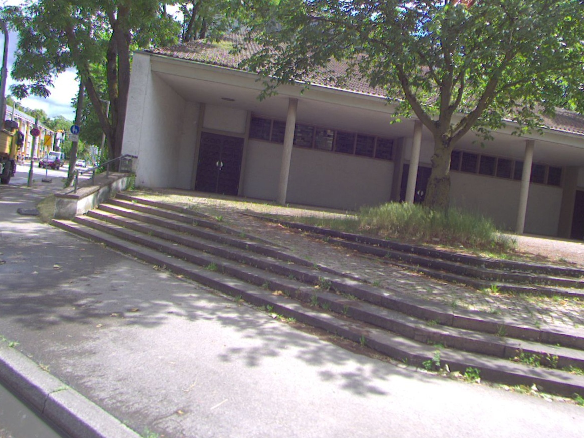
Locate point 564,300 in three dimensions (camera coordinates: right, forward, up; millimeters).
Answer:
(3790, 6661, -1093)

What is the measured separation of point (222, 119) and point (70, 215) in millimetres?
10473

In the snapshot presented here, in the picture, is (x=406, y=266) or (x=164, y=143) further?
(x=164, y=143)

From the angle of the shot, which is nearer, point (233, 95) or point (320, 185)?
point (233, 95)

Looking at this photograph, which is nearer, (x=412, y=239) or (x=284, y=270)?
(x=284, y=270)

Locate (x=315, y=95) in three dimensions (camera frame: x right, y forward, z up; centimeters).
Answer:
(79, 1652, 400)

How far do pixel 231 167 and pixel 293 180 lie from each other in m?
2.88

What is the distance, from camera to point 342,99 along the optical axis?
54.6 feet

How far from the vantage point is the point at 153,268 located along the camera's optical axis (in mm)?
7515

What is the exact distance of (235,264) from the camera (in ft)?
24.4

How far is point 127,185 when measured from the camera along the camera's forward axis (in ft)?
48.9

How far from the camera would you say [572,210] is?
2386cm

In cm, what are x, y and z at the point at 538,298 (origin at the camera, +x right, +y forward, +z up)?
(340, 663, -106)

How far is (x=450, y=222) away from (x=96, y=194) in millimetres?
8510

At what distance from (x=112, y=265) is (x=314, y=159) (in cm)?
1566

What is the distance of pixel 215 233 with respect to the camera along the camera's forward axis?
9.25m

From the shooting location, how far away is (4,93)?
637 inches

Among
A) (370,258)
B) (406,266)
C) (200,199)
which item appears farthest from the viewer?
(200,199)

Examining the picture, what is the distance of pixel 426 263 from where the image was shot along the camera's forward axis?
25.3 feet

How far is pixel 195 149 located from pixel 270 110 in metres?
3.67

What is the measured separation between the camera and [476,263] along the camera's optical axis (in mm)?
7504

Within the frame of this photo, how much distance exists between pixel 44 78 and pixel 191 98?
5836 mm

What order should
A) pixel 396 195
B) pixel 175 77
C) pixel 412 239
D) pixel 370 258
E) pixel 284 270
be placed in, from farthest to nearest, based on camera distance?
pixel 396 195 > pixel 175 77 > pixel 412 239 > pixel 370 258 > pixel 284 270
